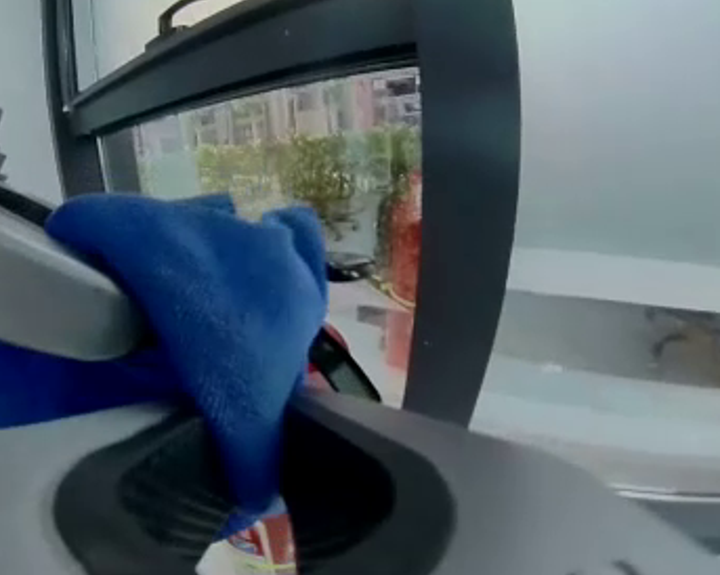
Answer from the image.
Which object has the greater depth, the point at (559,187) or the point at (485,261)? the point at (559,187)
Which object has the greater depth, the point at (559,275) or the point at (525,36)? the point at (559,275)
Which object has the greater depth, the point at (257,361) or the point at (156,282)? the point at (257,361)
